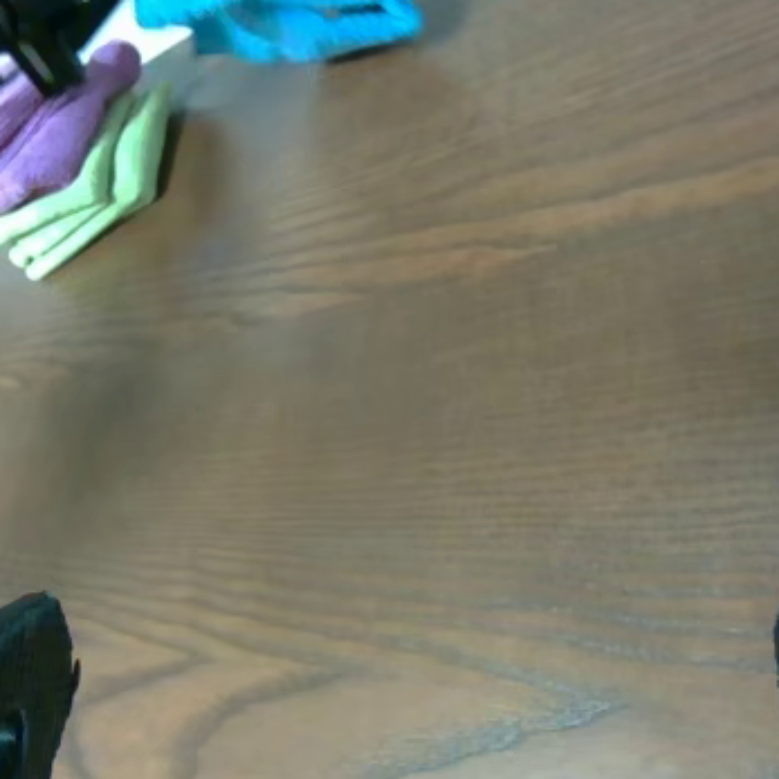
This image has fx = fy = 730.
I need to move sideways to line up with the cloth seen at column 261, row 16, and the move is 83 mm to the left.
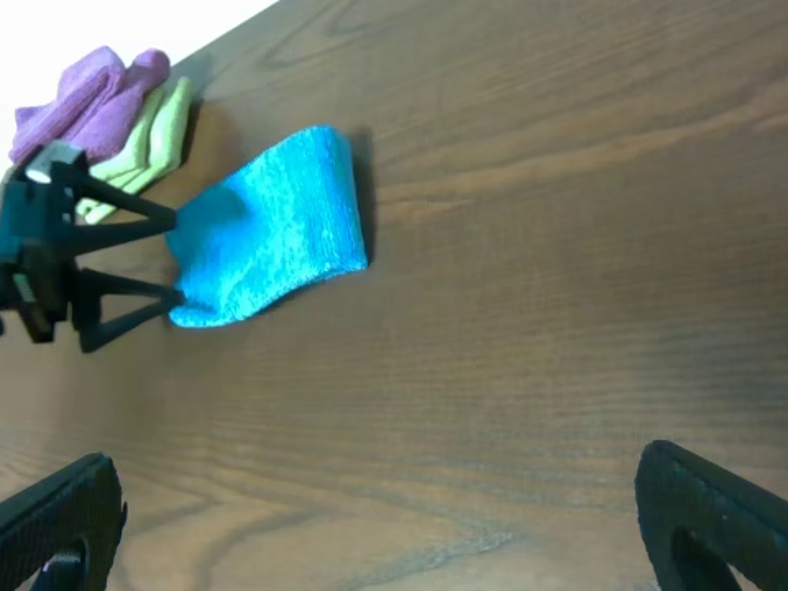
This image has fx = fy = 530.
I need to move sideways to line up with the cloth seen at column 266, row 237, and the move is 71 mm to the left.
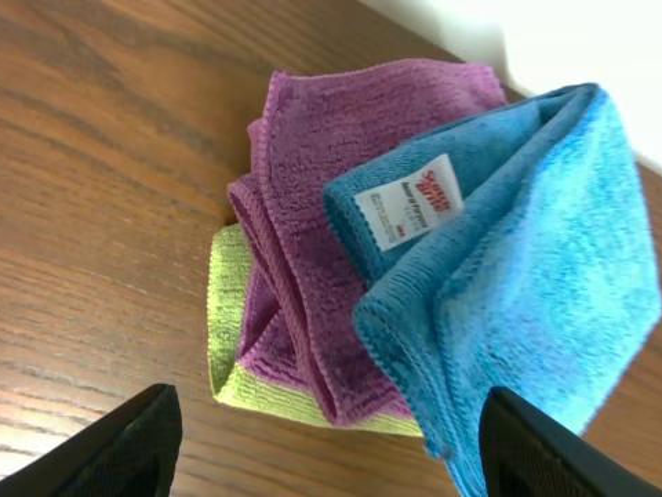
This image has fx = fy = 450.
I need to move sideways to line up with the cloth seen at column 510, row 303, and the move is 68 mm to the right.
